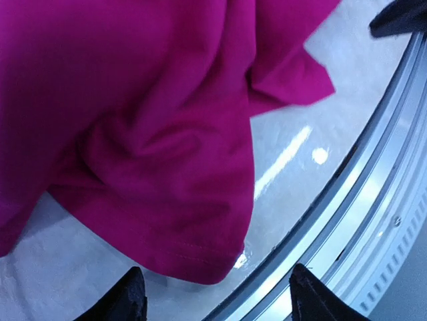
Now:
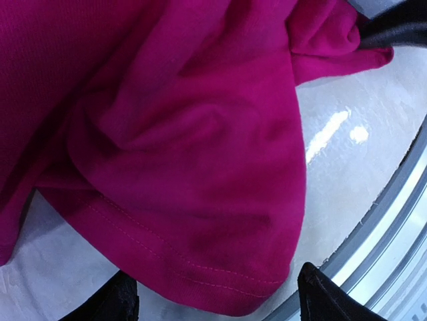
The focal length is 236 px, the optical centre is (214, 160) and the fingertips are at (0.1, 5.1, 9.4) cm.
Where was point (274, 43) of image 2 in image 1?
[236, 87]
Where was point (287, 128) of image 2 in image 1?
[242, 146]
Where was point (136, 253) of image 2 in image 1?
[129, 237]
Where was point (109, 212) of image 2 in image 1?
[110, 207]
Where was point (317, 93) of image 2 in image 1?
[265, 122]
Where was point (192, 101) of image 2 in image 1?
[180, 126]
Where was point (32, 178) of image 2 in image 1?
[52, 178]
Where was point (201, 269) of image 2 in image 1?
[181, 246]
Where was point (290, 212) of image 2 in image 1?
[243, 202]
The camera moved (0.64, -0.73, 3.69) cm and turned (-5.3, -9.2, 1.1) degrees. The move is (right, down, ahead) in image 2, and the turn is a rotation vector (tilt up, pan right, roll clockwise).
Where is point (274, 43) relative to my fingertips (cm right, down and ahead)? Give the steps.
In image 1: (236, 87)
Lens distortion: too large to triangulate
Estimated depth ≈ 8.2 cm
Right of the camera ≈ 2.4 cm
Down from the camera ≈ -4.6 cm
Offset = (right, down, depth) - fingertips = (2.4, -4.6, 8.2) - (0.1, 5.1, 9.4) = (2.3, -9.7, -1.2) cm
Is that point where the fingertips would close? no
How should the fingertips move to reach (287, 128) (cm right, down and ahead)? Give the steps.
In image 1: (242, 146)
Lens distortion: small
With the camera's turn undone = (242, 146) rotated by (5.3, 9.2, -1.1) degrees = (282, 122)
Shift in y = 122 - 128 = -6 px, too small to triangulate
Estimated depth ≈ 8.6 cm
Right of the camera = (x - centre x) · depth / focal length = (287 - 214) · 8.6 / 236 = 2.7 cm
Down from the camera = (y - centre y) · depth / focal length = (128 - 160) · 8.6 / 236 = -1.2 cm
Offset = (right, down, depth) - fingertips = (2.7, -1.2, 8.6) - (0.1, 5.1, 9.4) = (2.6, -6.3, -0.8) cm
Is that point where the fingertips would close? no
